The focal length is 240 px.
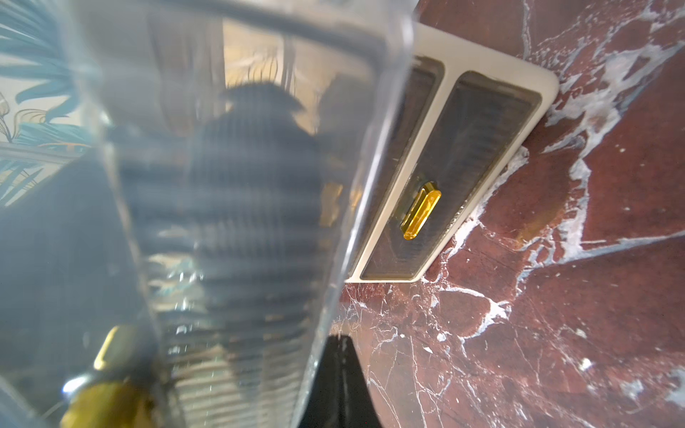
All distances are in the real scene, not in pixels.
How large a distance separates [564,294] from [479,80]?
0.131 m

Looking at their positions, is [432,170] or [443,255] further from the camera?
[443,255]

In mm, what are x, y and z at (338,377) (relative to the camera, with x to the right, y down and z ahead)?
(1, 47, 72)

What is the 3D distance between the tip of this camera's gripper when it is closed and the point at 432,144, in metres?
0.134

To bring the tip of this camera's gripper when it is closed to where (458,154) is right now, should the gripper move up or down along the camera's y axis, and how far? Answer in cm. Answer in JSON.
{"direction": "up", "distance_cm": 8.8}

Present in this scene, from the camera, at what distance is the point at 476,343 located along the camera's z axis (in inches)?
7.98

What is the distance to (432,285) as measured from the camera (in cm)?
25.8

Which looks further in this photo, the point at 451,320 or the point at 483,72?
the point at 451,320

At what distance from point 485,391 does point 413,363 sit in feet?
0.322

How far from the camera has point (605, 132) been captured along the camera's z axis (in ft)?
0.439

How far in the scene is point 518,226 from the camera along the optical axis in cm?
17.6

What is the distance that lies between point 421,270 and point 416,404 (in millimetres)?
144

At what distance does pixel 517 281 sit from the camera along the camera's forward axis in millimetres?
174

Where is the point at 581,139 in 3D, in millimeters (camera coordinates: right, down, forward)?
(148, -40, 144)

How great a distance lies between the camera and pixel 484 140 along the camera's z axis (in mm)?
171

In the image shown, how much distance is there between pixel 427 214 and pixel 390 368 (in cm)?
24.1

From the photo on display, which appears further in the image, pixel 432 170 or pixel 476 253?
pixel 476 253

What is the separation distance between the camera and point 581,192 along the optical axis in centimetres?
14.2

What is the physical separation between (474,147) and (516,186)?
44 mm

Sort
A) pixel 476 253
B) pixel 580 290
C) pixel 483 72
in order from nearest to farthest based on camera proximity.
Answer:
pixel 483 72, pixel 580 290, pixel 476 253

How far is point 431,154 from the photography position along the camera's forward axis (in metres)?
0.169

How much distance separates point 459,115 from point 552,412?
0.595 feet

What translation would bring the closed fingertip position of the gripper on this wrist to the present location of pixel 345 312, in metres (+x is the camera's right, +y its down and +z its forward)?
(0.019, 0.152, 0.418)

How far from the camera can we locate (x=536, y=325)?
0.525ft

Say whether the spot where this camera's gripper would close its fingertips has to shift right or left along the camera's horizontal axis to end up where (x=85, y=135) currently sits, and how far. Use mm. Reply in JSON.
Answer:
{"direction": "left", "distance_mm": 74}

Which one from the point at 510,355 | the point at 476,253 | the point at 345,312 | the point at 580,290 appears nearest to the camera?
the point at 580,290

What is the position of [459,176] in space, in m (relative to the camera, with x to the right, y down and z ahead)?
(0.096, -0.025, 0.186)
